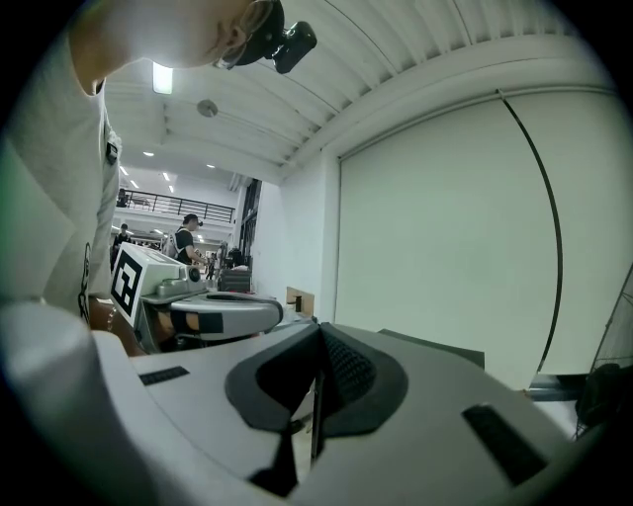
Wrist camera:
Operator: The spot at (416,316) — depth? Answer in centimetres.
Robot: Maybe 90.9 centimetres.
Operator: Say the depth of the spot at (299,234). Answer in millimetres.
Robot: Maybe 1807 millimetres.
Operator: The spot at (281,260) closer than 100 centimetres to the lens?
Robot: No
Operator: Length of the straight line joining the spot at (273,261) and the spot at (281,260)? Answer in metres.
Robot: Roughly 0.273 metres.
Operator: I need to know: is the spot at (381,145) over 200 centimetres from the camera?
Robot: No
